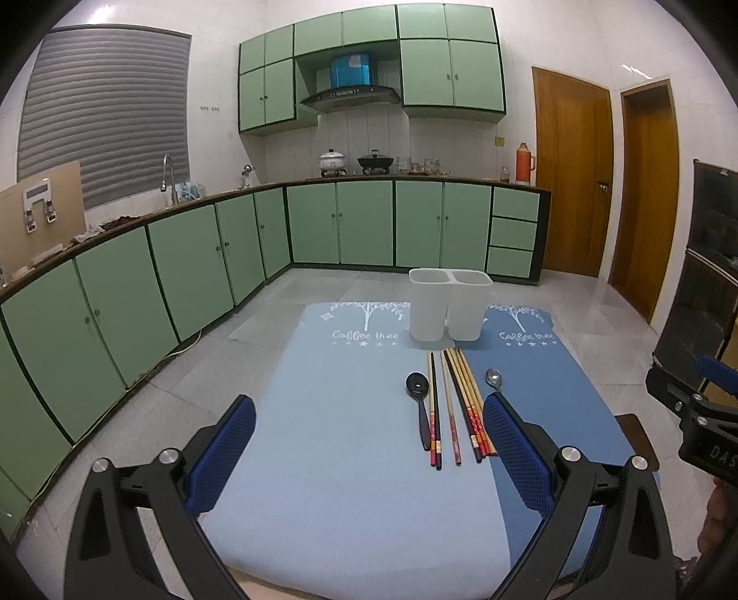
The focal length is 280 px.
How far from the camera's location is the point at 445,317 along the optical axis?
0.525 meters

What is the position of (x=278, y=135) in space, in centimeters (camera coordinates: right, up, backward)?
(-94.6, 187.3, -242.8)

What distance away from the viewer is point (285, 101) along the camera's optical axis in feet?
6.119

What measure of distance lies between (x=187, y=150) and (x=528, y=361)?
2.479m

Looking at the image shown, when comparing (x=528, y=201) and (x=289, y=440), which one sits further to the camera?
(x=528, y=201)

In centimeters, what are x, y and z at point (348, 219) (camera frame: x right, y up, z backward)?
(-15.7, 76.0, -218.2)

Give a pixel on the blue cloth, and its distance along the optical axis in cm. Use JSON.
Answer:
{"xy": [351, 416], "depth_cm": 38.1}

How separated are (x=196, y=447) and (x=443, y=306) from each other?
18.63 inches

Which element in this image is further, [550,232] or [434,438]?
[550,232]

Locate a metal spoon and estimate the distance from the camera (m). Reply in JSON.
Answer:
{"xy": [494, 379], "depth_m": 0.421}

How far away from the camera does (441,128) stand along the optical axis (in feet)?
6.805

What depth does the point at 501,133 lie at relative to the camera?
76.36 inches

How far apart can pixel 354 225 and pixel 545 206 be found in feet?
4.972

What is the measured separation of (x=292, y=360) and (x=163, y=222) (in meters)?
1.232

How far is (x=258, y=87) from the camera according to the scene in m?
1.821

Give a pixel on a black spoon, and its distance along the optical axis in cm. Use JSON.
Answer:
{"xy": [419, 395], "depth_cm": 40.6}

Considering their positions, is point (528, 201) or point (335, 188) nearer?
point (528, 201)

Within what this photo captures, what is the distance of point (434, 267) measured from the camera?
2.190 meters

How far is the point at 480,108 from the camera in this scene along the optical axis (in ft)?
5.131

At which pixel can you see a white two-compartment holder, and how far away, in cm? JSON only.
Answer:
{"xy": [449, 304], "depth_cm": 50.4}

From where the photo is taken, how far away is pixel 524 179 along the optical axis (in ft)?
5.833
